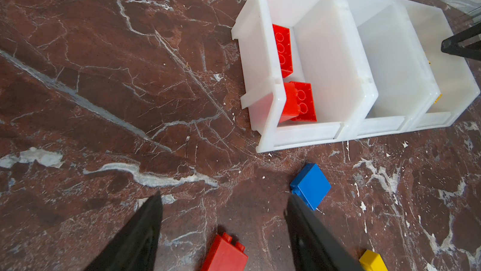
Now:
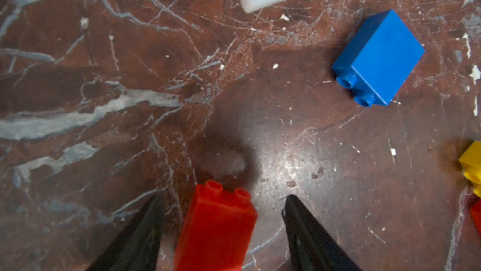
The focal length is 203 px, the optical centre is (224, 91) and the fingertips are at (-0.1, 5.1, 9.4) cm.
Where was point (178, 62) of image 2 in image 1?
[221, 165]
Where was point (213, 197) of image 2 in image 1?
[227, 241]
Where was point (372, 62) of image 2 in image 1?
[307, 186]
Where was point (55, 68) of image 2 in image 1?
[170, 155]
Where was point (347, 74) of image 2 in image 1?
[296, 190]
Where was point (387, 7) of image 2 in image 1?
[315, 161]
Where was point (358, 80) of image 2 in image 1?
[301, 194]
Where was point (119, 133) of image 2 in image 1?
[187, 193]
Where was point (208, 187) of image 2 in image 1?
[225, 235]
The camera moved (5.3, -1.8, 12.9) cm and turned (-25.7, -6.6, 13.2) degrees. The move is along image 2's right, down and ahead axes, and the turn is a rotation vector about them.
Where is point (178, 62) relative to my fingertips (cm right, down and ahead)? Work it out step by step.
Same point in image 1: (221, 165)
Lens distortion: small
Without the rotation = (221, 165) rotated by (25.7, 6.6, -13.2) degrees = (250, 68)
Shift in x = 250 − 178 = 72 px
Pixels from centre = 250 − 224 = 26 px
Depth = (focal length × move right − pixels from centre × move ahead) / shift = (203 × 5.3 − 26 × 12.9) / 72 = (1075.9 − 335.4) / 72 = 740.5 / 72 = 10.3 cm
Right of the camera ≈ -2.3 cm
Down from the camera ≈ -1.3 cm
From the fingertips = (right, down, depth) − fingertips = (-2.3, -1.3, 10.3) − (-0.1, 5.1, 9.4) = (-2.2, -6.4, 0.9) cm
Between the fingers? no
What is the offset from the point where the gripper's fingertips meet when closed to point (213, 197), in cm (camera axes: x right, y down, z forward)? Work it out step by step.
Same point in image 1: (227, 241)
Lens distortion: small, but non-square pixels can throw off triangulation
Depth by eye ≈ 9.9 cm
Right of the camera ≈ -0.5 cm
Down from the camera ≈ 4.9 cm
From the fingertips = (right, down, depth) − fingertips = (-0.5, 4.9, 9.9) − (-0.1, 5.1, 9.4) = (-0.4, -0.2, 0.5) cm
Between the fingers? maybe
